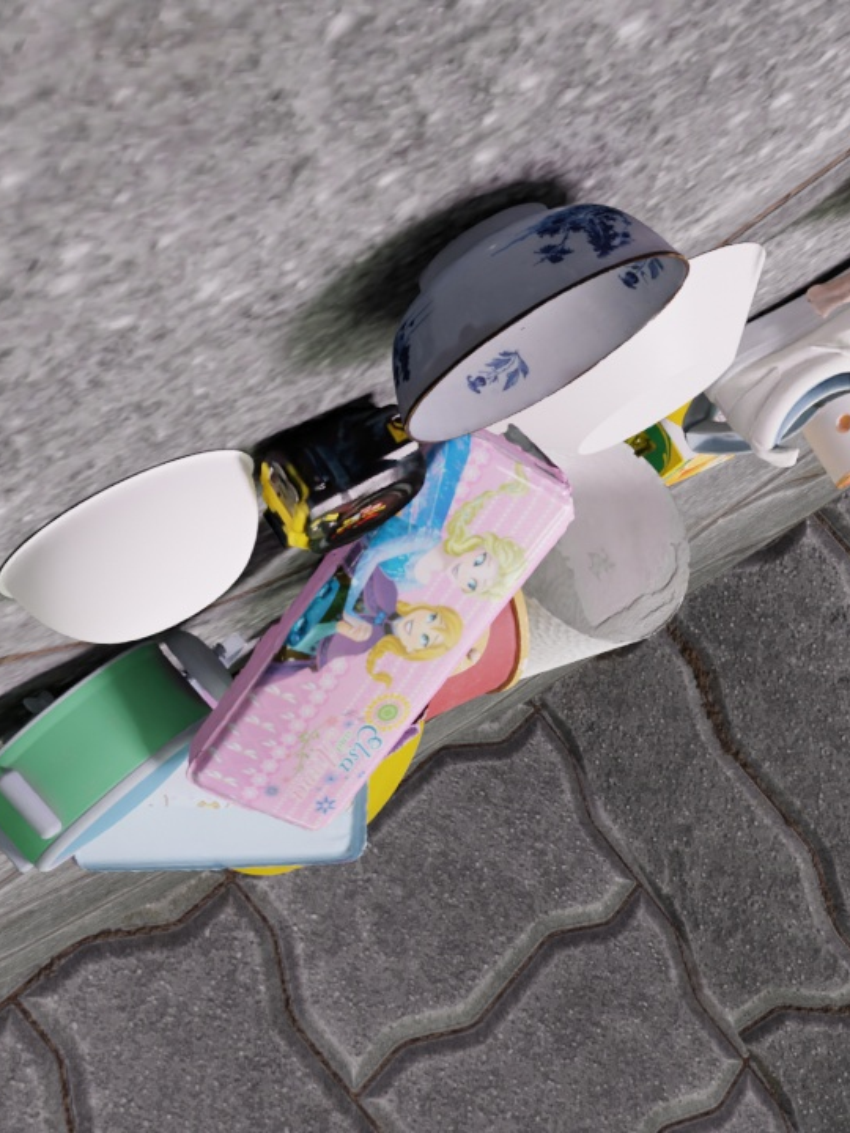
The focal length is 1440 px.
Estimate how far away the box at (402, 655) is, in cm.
71.9
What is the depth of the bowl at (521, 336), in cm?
50.4
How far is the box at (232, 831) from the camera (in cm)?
93.8
